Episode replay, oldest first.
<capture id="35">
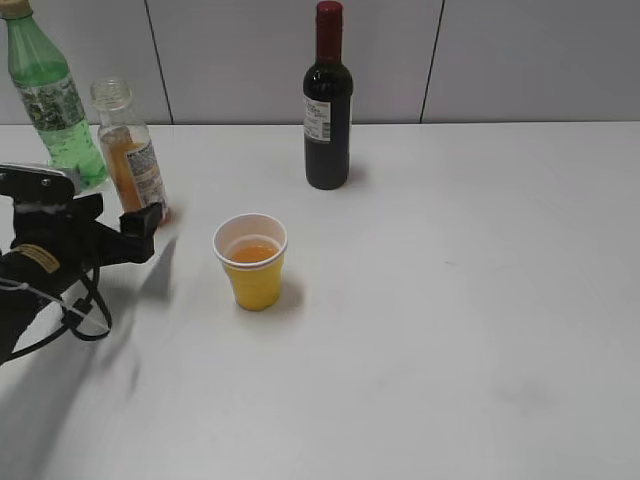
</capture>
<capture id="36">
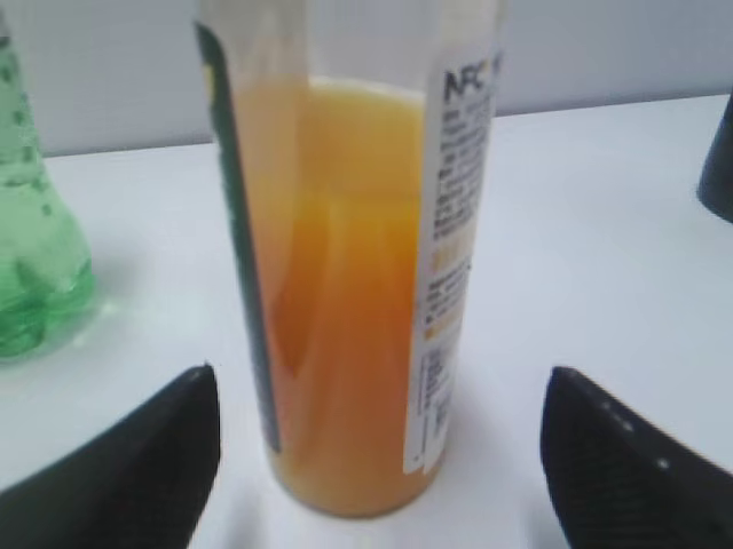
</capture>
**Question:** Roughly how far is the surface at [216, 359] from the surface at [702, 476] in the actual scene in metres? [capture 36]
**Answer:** 0.133 m

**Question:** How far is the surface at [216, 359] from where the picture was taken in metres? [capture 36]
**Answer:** 0.172 m

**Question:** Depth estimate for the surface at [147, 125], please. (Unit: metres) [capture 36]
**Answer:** 0.303 m

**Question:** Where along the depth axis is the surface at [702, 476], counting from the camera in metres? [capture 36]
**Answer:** 0.077 m

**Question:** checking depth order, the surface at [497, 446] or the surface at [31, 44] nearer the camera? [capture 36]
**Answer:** the surface at [497, 446]

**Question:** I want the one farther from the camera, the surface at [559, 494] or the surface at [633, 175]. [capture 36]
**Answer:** the surface at [633, 175]

